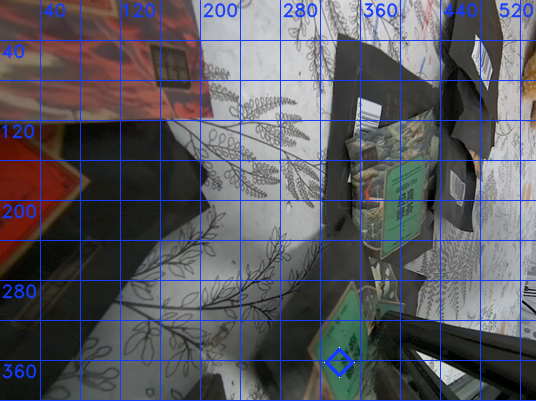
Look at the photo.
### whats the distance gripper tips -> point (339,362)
0.034 meters

